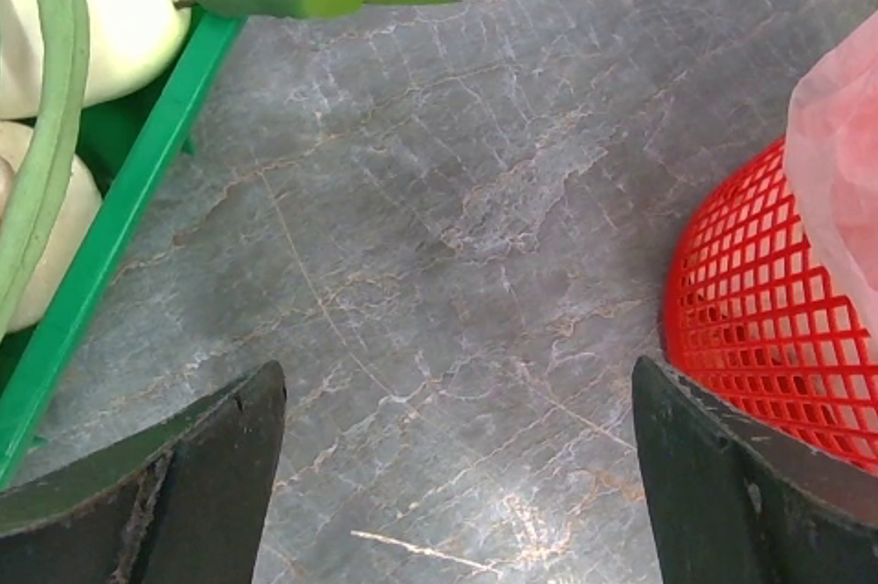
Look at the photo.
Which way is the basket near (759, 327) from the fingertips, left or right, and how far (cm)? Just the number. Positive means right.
11
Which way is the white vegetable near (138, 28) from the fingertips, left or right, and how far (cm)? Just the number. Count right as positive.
-11
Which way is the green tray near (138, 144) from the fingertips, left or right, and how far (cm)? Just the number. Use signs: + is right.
-11
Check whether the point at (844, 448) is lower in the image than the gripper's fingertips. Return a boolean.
True
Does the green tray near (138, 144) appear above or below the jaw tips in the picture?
Above
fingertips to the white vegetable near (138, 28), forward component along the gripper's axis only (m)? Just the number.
0.14
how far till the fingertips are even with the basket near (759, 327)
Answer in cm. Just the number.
8
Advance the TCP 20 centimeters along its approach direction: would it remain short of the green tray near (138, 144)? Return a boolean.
False
